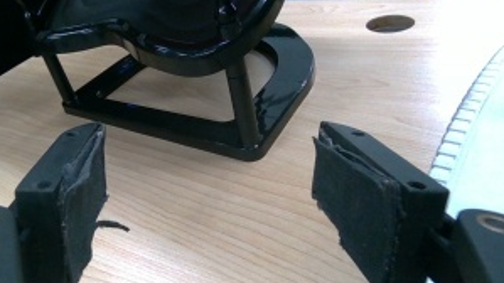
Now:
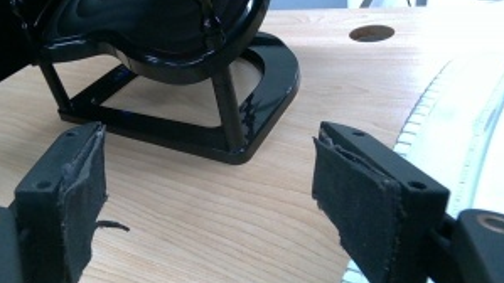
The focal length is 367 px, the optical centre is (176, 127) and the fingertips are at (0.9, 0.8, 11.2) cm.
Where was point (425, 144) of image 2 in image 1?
[479, 143]
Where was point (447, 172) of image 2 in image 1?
out of view
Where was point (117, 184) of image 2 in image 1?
[124, 181]
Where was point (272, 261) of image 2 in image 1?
[290, 266]
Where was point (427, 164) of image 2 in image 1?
[479, 166]
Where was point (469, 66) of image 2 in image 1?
out of view
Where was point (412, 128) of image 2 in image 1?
[460, 126]
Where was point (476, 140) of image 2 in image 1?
out of view
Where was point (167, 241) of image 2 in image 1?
[178, 243]
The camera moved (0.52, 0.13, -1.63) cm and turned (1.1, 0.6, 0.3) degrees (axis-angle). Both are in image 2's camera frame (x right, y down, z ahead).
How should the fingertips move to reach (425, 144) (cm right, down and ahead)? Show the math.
Same point in image 1: (479, 143)
Lens distortion: small
Corrected for the turn = (479, 143) rotated by (-1.1, -0.6, -0.3) degrees = (473, 148)
Parallax in x = 473 - 425 = 48 px
Pixels from centre = 473 - 176 = 297 px
Depth = (focal length × move right - pixels from centre × move ahead) / parallax = (367 × 0.52 - 297 × (-1.63)) / 48 = (190.84 - (-484.11)) / 48 = 674.95 / 48 = 14.1 cm
Right of the camera = (x - centre x) × depth / focal length = (425 - 176) × 14.1 / 367 = 9.6 cm
Down from the camera = (y - centre y) × depth / focal length = (144 - 127) × 14.1 / 367 = 0.7 cm
Offset = (right, down, depth) - fingertips = (9.6, 0.7, 14.1) - (0.9, 0.8, 11.2) = (8.7, -0.1, 2.9) cm
Between the fingers? no
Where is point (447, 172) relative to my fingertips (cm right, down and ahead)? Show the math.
Same point in image 1: out of view, so can't triangulate
Estimated depth ≈ 13.4 cm
Right of the camera = (x - centre x) × depth / focal length = (447 - 176) × 13.4 / 367 = 9.9 cm
Down from the camera = (y - centre y) × depth / focal length = (172 - 127) × 13.4 / 367 = 1.6 cm
Offset = (right, down, depth) - fingertips = (9.9, 1.6, 13.4) - (0.9, 0.8, 11.2) = (9.0, 0.8, 2.2) cm
Between the fingers? no
